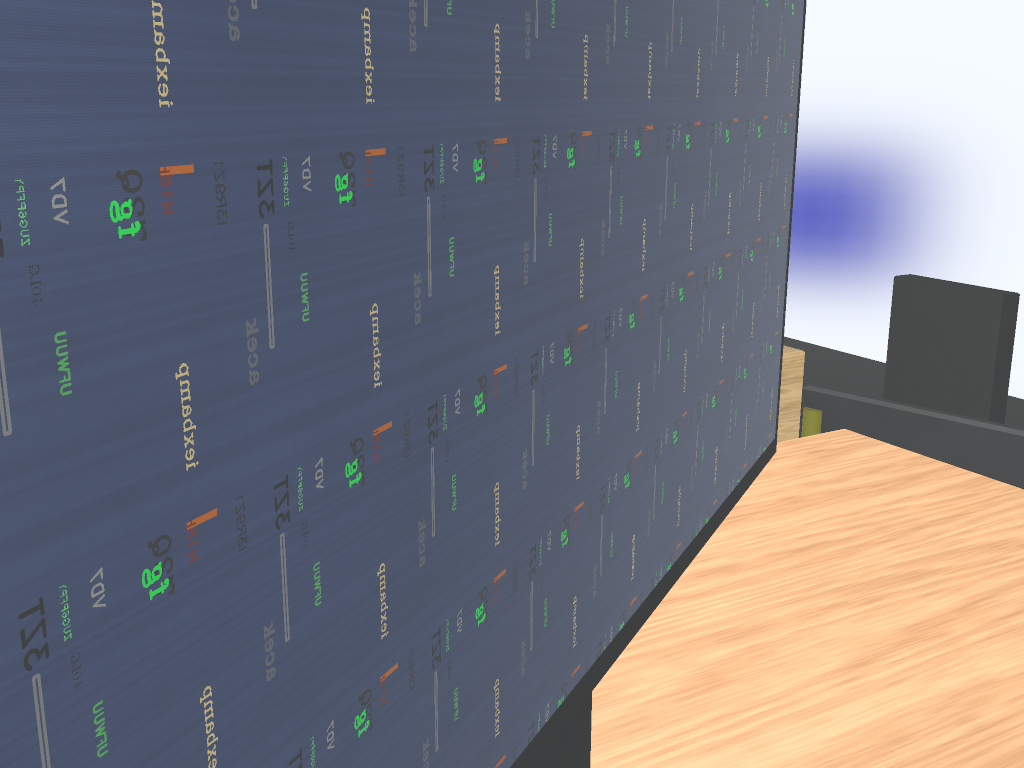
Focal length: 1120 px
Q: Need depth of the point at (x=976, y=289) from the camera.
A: Estimated at 119.9 inches.
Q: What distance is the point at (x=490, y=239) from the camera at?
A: Close to 10.7 inches.
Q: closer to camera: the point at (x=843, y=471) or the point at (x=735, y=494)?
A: It's the point at (x=735, y=494).
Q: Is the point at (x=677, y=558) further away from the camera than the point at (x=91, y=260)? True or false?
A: True
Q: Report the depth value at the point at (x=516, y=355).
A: I'd estimate 11.6 inches.
